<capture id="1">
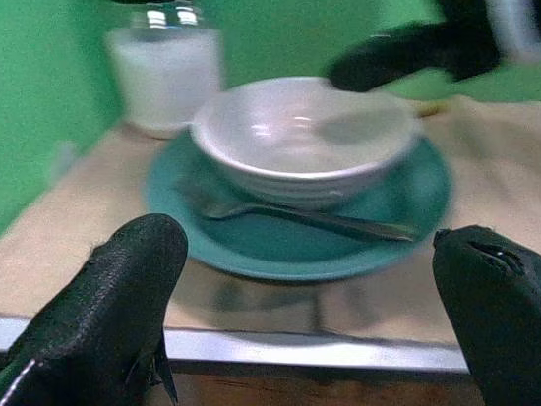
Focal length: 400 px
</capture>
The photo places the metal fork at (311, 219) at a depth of 0.284 m.
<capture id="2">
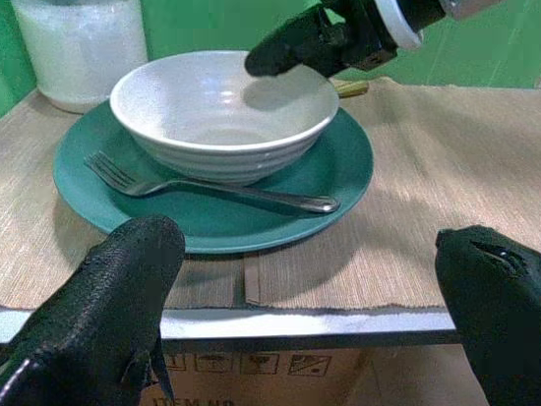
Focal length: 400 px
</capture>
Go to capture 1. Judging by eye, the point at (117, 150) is 0.396 m from the camera.
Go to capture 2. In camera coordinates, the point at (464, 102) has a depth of 0.467 m.
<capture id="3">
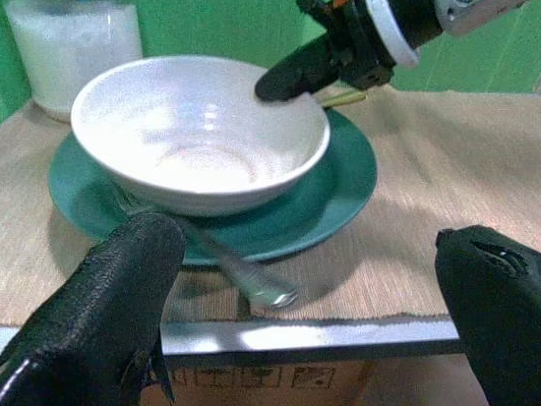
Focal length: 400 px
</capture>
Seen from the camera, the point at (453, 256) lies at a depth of 0.091 m.
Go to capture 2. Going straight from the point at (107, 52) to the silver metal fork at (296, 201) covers 0.241 m.
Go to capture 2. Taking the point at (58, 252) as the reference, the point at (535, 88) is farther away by 0.260 m.
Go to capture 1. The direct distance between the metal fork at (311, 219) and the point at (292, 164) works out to 0.076 m.
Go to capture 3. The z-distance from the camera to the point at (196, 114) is 0.332 m.
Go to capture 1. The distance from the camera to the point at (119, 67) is 0.384 m.
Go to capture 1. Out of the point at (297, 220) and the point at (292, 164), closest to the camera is the point at (297, 220).
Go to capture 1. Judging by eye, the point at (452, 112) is 0.449 m from the camera.
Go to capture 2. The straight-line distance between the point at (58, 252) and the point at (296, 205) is 0.151 m.
